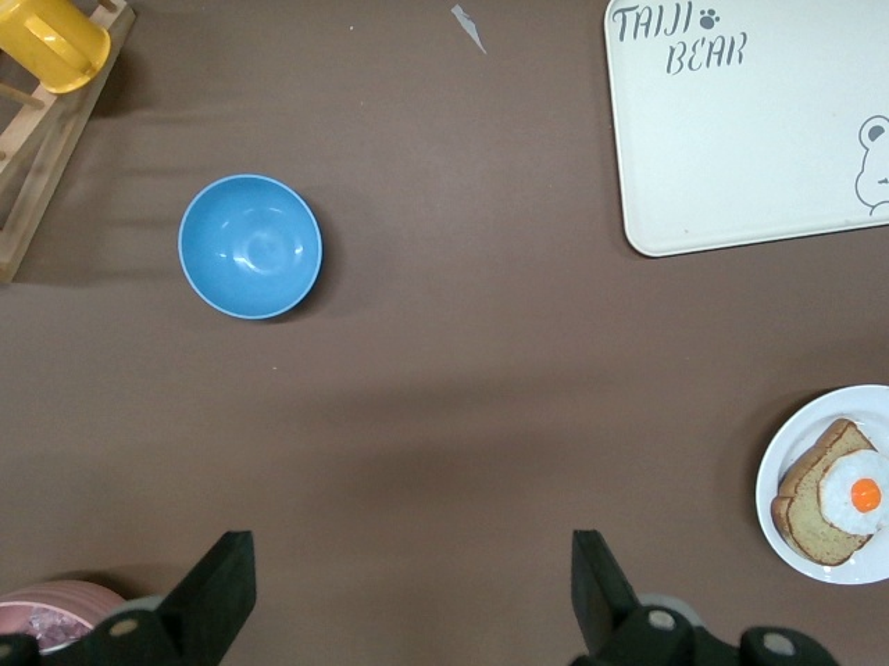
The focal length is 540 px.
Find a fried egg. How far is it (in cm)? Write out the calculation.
Location: (853, 489)
Opposite edges: (853, 453), (853, 533)
Apparent span = 533 - 453 = 80 px
Actual span ≈ 8.4 cm
Depth = focal length × actual span / apparent span = 540 × 8.4 / 80 = 56.7 cm
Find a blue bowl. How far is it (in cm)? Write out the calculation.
Location: (247, 232)
Opposite edges: (250, 175), (250, 318)
Apparent span = 318 - 175 = 143 px
Actual span ≈ 13.8 cm
Depth = focal length × actual span / apparent span = 540 × 13.8 / 143 = 52.1 cm
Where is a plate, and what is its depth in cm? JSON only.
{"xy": [863, 405], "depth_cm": 56.3}
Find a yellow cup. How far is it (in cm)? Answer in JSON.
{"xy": [47, 35], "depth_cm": 44.1}
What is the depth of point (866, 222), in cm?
55.4
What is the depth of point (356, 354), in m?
0.572
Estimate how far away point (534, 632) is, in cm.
60.9
